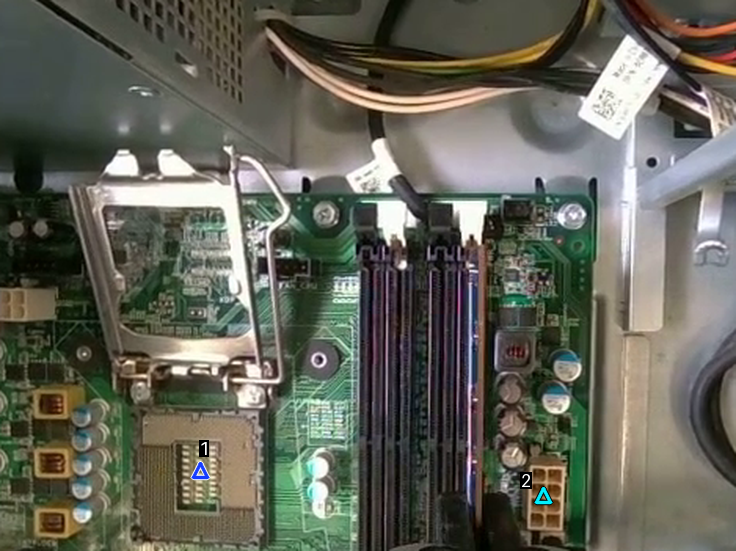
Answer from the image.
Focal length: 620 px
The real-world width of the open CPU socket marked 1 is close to 3.9 cm.
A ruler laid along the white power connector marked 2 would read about 2.2 cm.
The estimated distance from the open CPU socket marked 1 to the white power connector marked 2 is 10.4 cm.
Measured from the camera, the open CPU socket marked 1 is 18.9 cm away.
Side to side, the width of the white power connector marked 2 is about 1.1 cm.
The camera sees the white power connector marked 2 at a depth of 17.2 cm.
